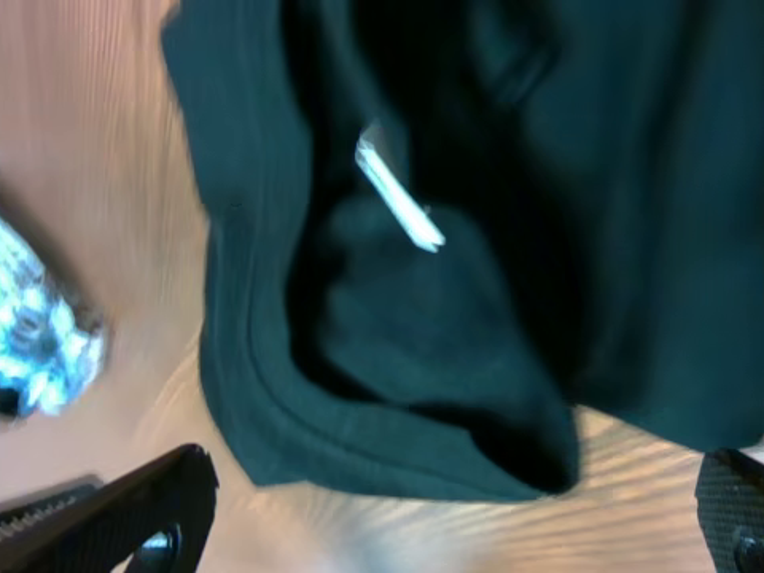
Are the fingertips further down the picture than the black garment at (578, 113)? yes
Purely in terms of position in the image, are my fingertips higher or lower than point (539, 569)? higher
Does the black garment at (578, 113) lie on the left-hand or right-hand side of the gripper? right
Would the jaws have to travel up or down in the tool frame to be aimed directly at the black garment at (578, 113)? up
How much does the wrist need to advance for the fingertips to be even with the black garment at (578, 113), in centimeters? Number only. 8.6
